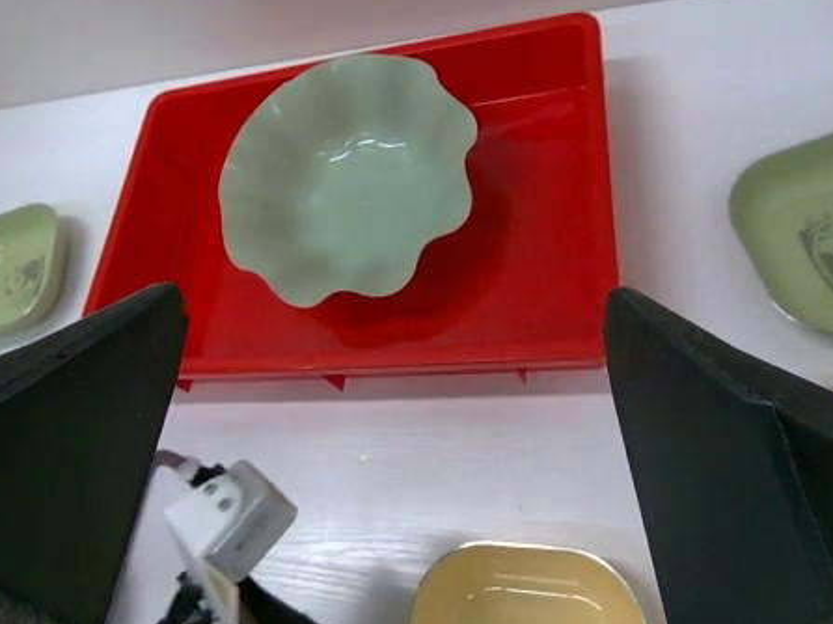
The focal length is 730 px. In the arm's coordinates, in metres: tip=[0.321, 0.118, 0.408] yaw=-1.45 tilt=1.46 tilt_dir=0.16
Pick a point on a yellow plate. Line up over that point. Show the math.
Yellow plate: at (496, 600)
Where the gripper would land: (630, 562)
Error right in the picture ≈ -0.086 m
Error up in the picture ≈ -0.020 m
Picture right, in the arm's axes = (cos(yaw), sin(yaw)) = (cos(-1.45), sin(-1.45)) = (0.121, -0.993)
Picture up, in the arm's axes = (-sin(yaw), cos(yaw)) = (0.993, 0.121)
Move = error right · picture right + error up · picture up = -0.086 · (0.121, -0.993) + (-0.020) · (0.993, 0.121) = (-0.030, 0.083) m
Goal = tip + move = (0.321, 0.118) + (-0.030, 0.083) = (0.291, 0.201) m
Length of the move = √((-0.030)² + 0.083²) = 0.088 m
Lined up already (within 0.02 m)? 0.088 ≥ 0.02, so no
